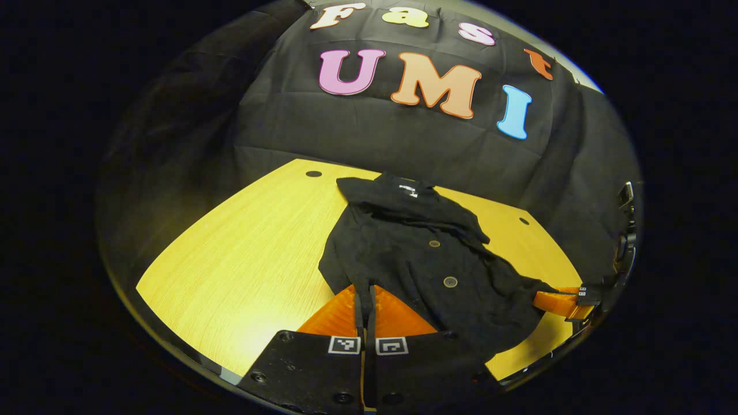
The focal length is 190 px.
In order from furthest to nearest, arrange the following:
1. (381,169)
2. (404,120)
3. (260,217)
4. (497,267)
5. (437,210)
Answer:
(381,169) > (404,120) > (437,210) > (260,217) > (497,267)

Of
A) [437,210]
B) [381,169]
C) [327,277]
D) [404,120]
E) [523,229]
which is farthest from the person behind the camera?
[381,169]

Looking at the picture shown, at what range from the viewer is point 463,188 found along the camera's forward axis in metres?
0.731

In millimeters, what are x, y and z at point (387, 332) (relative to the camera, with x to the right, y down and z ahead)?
(10, 79, 81)

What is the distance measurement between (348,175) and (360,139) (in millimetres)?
241

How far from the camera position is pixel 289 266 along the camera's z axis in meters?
0.238

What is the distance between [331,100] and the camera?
2.092 ft

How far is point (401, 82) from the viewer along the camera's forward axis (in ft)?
1.808

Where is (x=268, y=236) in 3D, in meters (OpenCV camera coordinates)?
(-0.173, 0.052, 0.279)

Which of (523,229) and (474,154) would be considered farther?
(474,154)

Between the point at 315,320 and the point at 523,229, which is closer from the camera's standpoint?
the point at 315,320

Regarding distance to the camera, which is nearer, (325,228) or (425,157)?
(325,228)

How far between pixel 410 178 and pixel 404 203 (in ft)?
1.392

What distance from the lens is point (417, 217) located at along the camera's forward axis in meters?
0.361

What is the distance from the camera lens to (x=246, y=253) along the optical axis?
233mm

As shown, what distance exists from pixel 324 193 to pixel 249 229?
0.213m

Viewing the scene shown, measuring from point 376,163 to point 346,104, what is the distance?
0.322 meters

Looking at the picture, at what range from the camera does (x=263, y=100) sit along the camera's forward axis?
63.3 centimetres

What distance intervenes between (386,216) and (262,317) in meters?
0.295

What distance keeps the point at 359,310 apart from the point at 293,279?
15.4cm

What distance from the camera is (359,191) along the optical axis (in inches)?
16.01

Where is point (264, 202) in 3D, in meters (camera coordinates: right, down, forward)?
(-0.234, -0.019, 0.366)

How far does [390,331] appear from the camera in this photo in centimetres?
8.2
